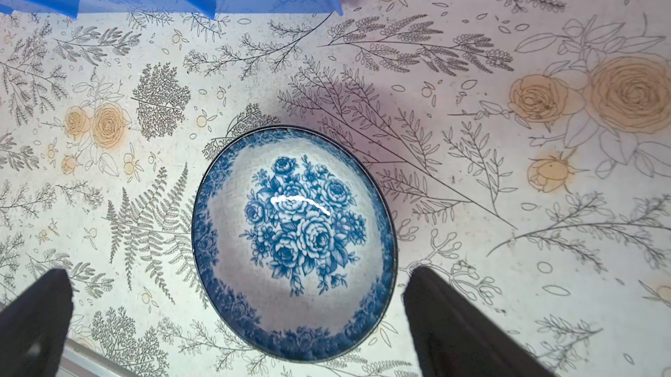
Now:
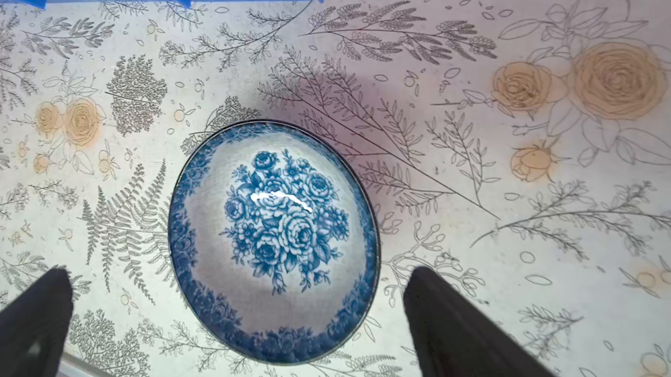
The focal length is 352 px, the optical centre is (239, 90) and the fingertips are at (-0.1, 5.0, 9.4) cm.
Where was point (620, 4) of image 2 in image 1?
[637, 19]
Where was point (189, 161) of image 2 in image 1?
[212, 163]
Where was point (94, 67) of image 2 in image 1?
[121, 74]
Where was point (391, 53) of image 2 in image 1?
[408, 65]
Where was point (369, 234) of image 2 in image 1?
[386, 238]
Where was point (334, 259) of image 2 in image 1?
[351, 263]
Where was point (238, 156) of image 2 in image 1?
[259, 161]
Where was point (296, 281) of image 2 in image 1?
[314, 284]
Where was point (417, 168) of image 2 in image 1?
[433, 176]
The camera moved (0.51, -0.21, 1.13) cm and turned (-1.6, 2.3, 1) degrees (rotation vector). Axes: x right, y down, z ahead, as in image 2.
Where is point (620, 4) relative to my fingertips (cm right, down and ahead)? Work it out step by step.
Same point in image 1: (637, 19)
Lens distortion: small
Without the rotation = (637, 19) rotated by (1.6, -2.3, -1) degrees = (607, 5)
Disparity in x = 607 - 620 = -13 px
Pixels from centre = 607 - 239 = 368 px
Depth = (focal length * move right - pixels from centre * move ahead) / disparity = (352 * 0.51 - 368 * 1.13) / (-13) = (179.52 - 415.84) / (-13) = -236.32 / (-13) = 18.2 cm
Right of the camera ≈ 19.8 cm
Down from the camera ≈ -4.2 cm
From the fingertips = (right, down, depth) - fingertips = (19.8, -4.2, 18.2) - (-0.1, 5.0, 9.4) = (19.9, -9.2, 8.8) cm
Between the fingers? no
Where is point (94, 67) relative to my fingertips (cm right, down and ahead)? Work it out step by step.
Same point in image 1: (121, 74)
Lens distortion: small
Without the rotation = (121, 74) rotated by (1.6, -2.3, -1) degrees = (105, 66)
Disparity in x = 105 - 94 = 11 px
Pixels from centre = 105 - 239 = -134 px
Depth = (focal length * move right - pixels from centre * move ahead) / disparity = (352 * 0.51 - (-134) * 1.13) / 11 = (179.52 - (-151.42)) / 11 = 330.94 / 11 = 30.1 cm
Right of the camera ≈ -12.4 cm
Down from the camera ≈ -1.8 cm
From the fingertips = (right, down, depth) - fingertips = (-12.4, -1.8, 30.1) - (-0.1, 5.0, 9.4) = (-12.3, -6.8, 20.7) cm
Between the fingers? no
